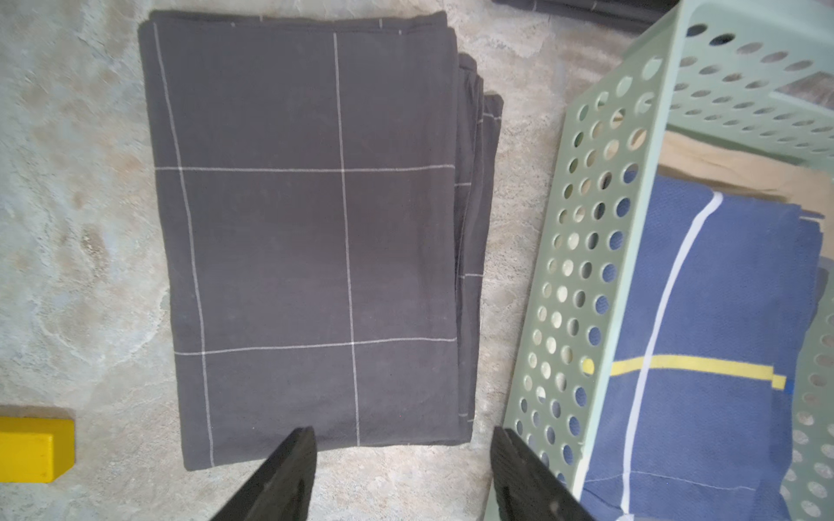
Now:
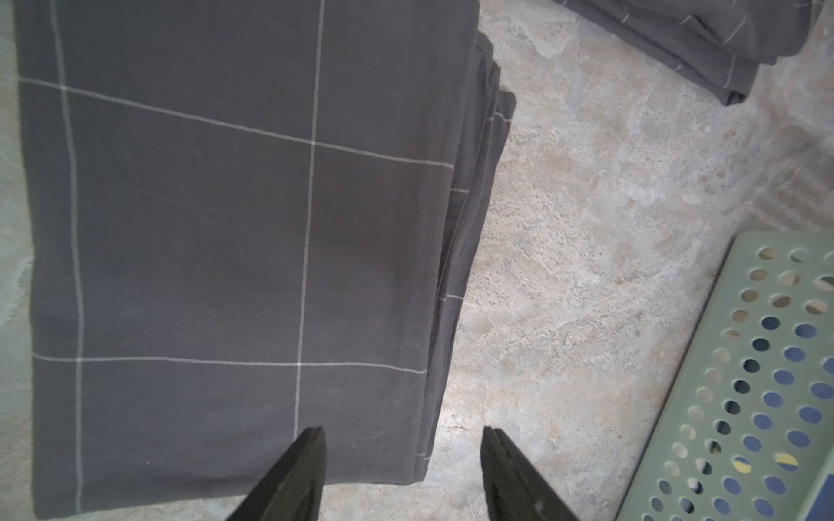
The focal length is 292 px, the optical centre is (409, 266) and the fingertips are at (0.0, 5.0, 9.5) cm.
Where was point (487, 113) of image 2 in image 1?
[477, 117]
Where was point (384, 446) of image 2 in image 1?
[430, 408]
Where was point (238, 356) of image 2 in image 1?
[307, 341]
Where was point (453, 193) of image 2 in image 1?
[457, 187]
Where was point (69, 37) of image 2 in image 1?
[181, 135]
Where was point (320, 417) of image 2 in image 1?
[374, 386]
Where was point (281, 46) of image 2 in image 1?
[312, 105]
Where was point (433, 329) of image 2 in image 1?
[457, 303]
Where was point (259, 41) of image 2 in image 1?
[297, 106]
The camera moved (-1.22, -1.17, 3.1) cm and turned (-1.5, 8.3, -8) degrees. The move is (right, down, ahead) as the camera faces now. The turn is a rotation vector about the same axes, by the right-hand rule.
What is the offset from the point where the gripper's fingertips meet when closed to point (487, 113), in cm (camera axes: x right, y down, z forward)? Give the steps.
In image 1: (477, 117)
Lens distortion: small
Without the rotation = (477, 117) rotated by (1.5, -8.3, 8) degrees = (454, 119)
Parallax in x = 454 − 487 = -33 px
Pixels from centre = 454 − 409 = 45 px
Depth = (focal length × move right − pixels from centre × move ahead) ÷ parallax = (292 × (-1.22) − 45 × 3.1) ÷ (-33) = (-356.24 − 139.5) ÷ (-33) = -495.74 ÷ (-33) = 15.0 cm
Right of the camera ≈ 4.0 cm
Down from the camera ≈ -7.4 cm
Offset = (right, down, depth) − fingertips = (4.0, -7.4, 15.0) − (0.0, 5.0, 9.5) = (4.0, -12.4, 5.5) cm
Is that point where the fingertips would close? no
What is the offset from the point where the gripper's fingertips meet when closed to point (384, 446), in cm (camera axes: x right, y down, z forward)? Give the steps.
In image 1: (430, 408)
Lens distortion: small
Without the rotation = (430, 408) rotated by (1.5, -8.3, 8) degrees = (368, 398)
Parallax in y = 398 − 446 = -48 px
Pixels from centre = 398 − 266 = 132 px
Depth = (focal length × move down − pixels from centre × move ahead) ÷ parallax = (292 × (-1.17) − 132 × 3.1) ÷ (-48) = (-341.64 − 409.2) ÷ (-48) = -750.84 ÷ (-48) = 15.6 cm
Right of the camera ≈ -1.4 cm
Down from the camera ≈ 9.0 cm
Offset = (right, down, depth) − fingertips = (-1.4, 9.0, 15.6) − (0.0, 5.0, 9.5) = (-1.4, 4.0, 6.1) cm
Is that point where the fingertips would close? no
